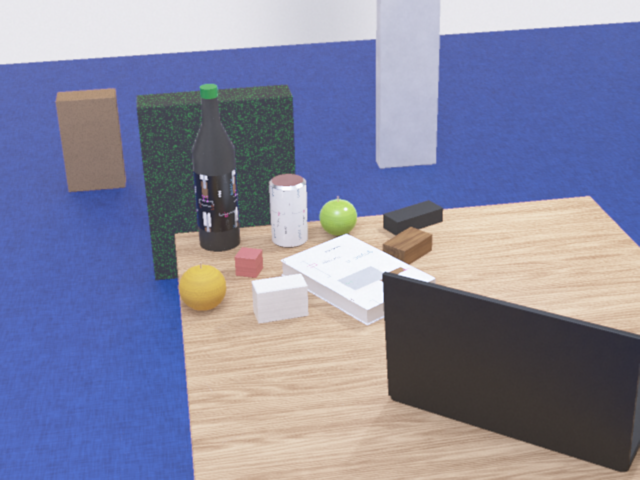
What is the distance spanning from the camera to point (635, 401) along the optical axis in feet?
4.02

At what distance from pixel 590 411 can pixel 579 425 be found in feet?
0.10

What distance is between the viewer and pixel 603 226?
1.92 meters

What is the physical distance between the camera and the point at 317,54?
6.08 m

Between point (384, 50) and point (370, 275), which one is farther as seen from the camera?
point (384, 50)

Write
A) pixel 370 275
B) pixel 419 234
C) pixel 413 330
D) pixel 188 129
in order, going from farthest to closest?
pixel 188 129 → pixel 419 234 → pixel 370 275 → pixel 413 330

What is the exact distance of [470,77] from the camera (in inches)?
221.38

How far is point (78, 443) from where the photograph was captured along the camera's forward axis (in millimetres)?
2814

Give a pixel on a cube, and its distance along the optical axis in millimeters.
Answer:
[249,262], 1759 millimeters

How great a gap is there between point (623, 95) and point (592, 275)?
3801 mm

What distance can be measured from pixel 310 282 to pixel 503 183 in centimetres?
274.6

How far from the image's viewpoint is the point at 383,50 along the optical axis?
13.976 feet

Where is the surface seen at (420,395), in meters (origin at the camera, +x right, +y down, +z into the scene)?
(0.138, 0.214, 1.405)

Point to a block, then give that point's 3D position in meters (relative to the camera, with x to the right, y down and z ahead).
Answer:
[409, 245], at (0.157, 0.010, 1.795)

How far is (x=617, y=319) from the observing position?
1622mm

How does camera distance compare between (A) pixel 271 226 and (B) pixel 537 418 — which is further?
(A) pixel 271 226

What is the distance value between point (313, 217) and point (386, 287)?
2740 millimetres

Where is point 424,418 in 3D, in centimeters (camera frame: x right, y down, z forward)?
(14.3, 24.5, 140.3)

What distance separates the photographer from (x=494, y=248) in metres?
1.85
